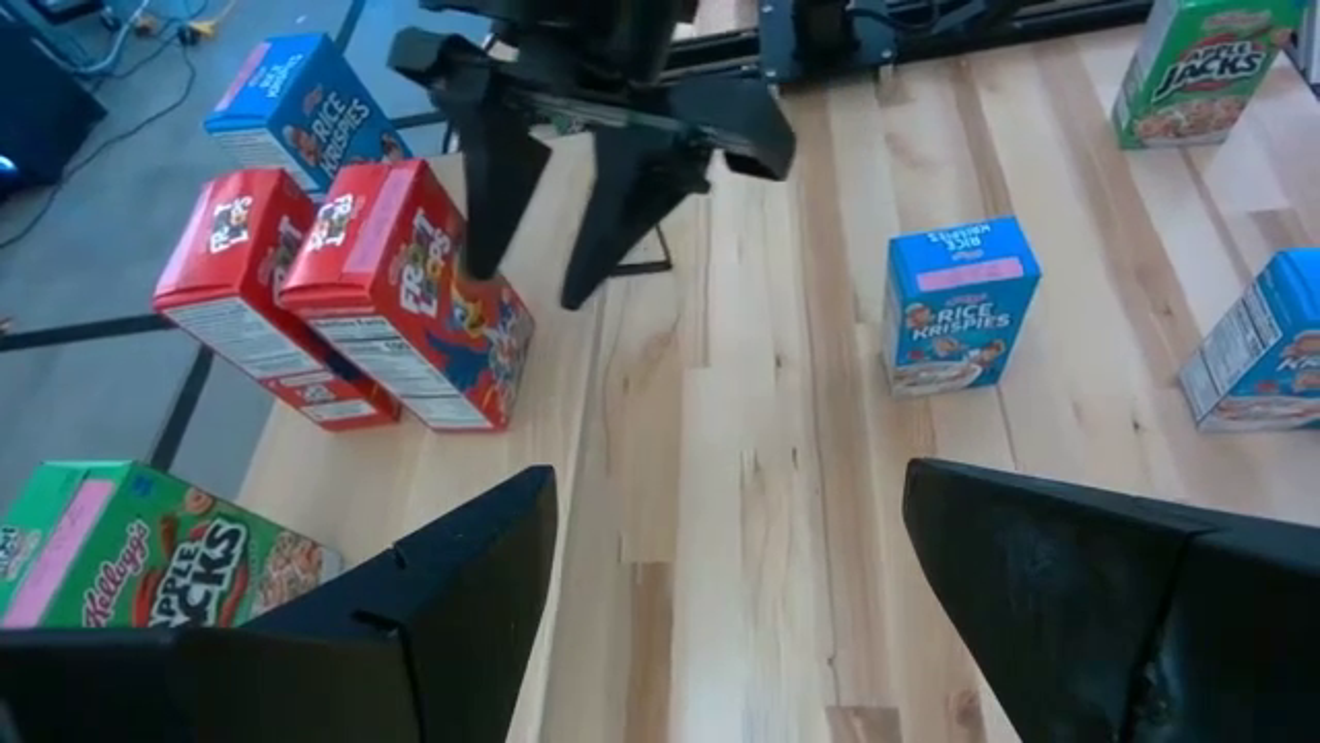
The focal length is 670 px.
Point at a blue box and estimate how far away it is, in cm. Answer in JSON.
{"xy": [964, 271], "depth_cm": 36.4}
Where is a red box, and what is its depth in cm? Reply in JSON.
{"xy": [434, 329], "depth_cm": 29.2}
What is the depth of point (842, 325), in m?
0.51
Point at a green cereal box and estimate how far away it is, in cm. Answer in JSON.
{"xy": [130, 554], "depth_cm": 22.8}
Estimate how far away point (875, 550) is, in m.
0.42
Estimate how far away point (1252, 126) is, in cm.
51.3
